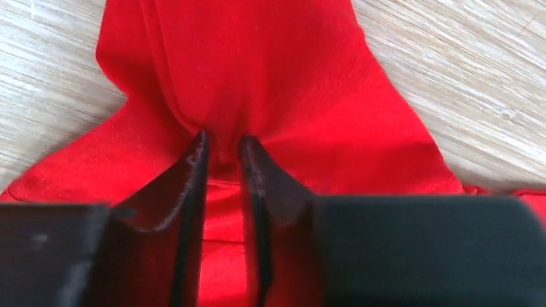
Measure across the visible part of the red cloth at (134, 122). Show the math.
Actual size ≈ 15.3 cm
Opposite edges: (1, 196), (350, 4)
Size in the image = √((350 − 1)² + (196 − 4)²) = 398 px
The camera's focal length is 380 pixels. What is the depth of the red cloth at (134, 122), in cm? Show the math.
Depth = focal length × actual size / size in the image = 380 × 15.3 / 398 = 14.6 cm
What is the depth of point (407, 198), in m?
0.036
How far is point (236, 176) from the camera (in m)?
0.157
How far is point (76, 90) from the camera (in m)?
0.140
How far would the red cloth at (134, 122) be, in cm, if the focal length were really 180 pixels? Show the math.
Depth = focal length × actual size / size in the image = 180 × 15.3 / 398 = 6.9 cm
